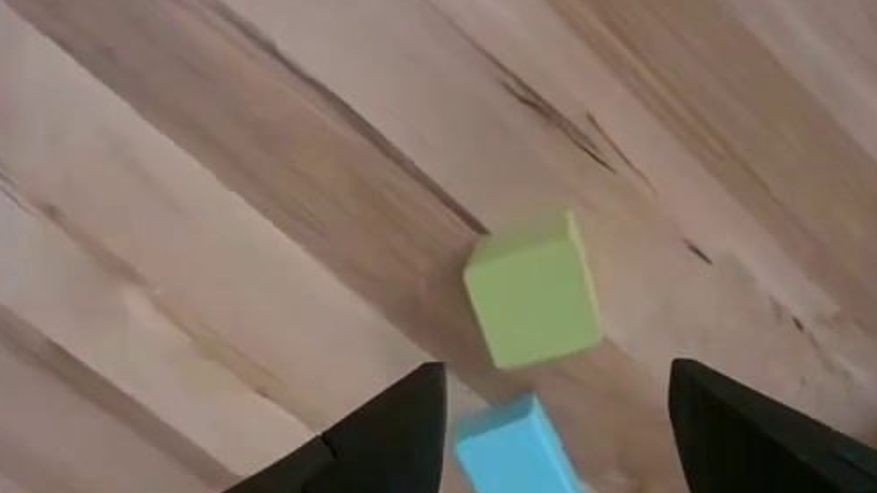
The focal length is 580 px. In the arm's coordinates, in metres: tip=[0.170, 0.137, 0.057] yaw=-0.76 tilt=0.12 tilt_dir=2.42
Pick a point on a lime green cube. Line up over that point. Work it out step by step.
Lime green cube: at (535, 291)
Going straight down, the gripper lands at: (572, 302)
Error right in the image ~ -0.010 m
Error up in the image ~ 0.003 m
Image right, in the arm's axes = (cos(yaw), sin(yaw)) = (cos(-0.76), sin(-0.76)) = (0.725, -0.689)
Image up, in the arm's axes = (-sin(yaw), cos(yaw)) = (0.689, 0.725)
Move = error right * image right + error up * image up = -0.010 * (0.725, -0.689) + 0.003 * (0.689, 0.725) = (-0.005, 0.009) m
Goal = tip + move = (0.170, 0.137) + (-0.005, 0.009) = (0.165, 0.146) m
Length of the move = sqrt((-0.005)**2 + 0.009**2) = 0.010 m
Lined up already (within 0.02 m)? 0.010 < 0.02, so yes
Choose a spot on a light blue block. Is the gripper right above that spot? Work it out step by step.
Light blue block: at (528, 486)
Going straight down, the gripper lands at: (572, 302)
Error right in the image ~ -0.012 m
Error up in the image ~ -0.071 m
Image right, in the arm's axes = (cos(yaw), sin(yaw)) = (cos(-0.76), sin(-0.76)) = (0.725, -0.689)
Image up, in the arm's axes = (-sin(yaw), cos(yaw)) = (0.689, 0.725)
Move = error right * image right + error up * image up = -0.012 * (0.725, -0.689) + (-0.071) * (0.689, 0.725) = (-0.058, -0.043) m
Goal = tip + move = (0.170, 0.137) + (-0.058, -0.043) = (0.112, 0.094) m
Length of the move = sqrt((-0.058)**2 + (-0.043)**2) = 0.072 m
Lined up (within 0.02 m)? 0.072 >= 0.02, so no
